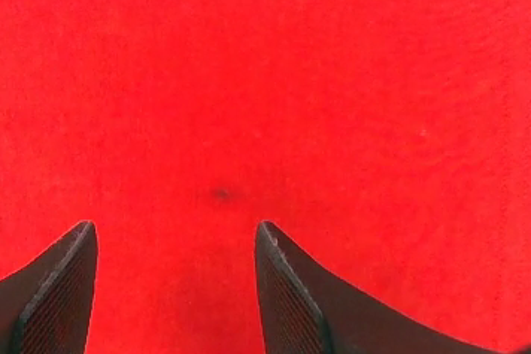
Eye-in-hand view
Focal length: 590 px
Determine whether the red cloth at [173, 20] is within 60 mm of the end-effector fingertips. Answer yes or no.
no

